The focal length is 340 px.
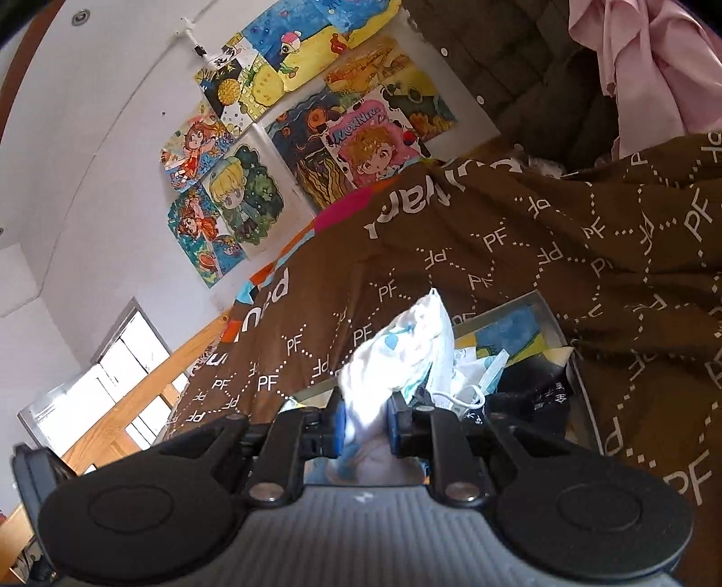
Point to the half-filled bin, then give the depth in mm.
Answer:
(578, 385), 178 mm

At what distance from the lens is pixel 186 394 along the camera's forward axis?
650mm

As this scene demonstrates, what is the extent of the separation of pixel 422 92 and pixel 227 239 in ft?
2.726

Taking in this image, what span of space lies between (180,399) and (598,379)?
0.767 m

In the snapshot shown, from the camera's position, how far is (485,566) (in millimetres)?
37

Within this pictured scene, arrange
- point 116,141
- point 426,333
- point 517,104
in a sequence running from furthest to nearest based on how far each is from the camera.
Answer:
point 116,141
point 517,104
point 426,333

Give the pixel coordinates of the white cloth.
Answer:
(401, 356)

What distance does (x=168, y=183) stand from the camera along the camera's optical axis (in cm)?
108.6

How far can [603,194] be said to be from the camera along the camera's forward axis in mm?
260

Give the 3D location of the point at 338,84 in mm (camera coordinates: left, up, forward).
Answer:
(83, 697, 841)

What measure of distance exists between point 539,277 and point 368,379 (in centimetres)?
27.7

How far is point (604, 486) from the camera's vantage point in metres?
0.047

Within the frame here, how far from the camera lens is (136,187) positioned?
1.122 m

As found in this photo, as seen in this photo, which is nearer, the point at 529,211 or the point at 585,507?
the point at 585,507

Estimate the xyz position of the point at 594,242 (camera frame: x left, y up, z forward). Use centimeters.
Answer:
(-22.3, 7.0, 26.6)

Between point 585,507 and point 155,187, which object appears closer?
point 585,507

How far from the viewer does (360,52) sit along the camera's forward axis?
784mm

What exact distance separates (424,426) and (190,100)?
53.11 inches

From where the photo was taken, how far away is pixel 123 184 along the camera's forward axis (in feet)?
3.705
